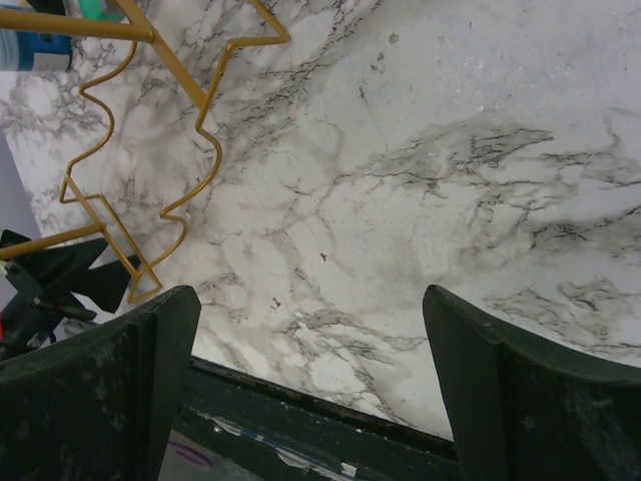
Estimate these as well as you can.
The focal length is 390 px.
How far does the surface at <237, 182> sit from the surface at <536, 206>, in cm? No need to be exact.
Best guess: 23cm.
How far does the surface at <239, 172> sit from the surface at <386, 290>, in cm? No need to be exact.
Best guess: 16cm.
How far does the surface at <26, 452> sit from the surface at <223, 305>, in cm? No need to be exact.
Best guess: 35cm.
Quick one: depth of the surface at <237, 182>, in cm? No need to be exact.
Roughly 34cm from the viewpoint.
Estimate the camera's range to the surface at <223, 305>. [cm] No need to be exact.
The camera is 41cm from the surface at <223, 305>.
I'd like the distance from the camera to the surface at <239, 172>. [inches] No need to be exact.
Looks like 13in.
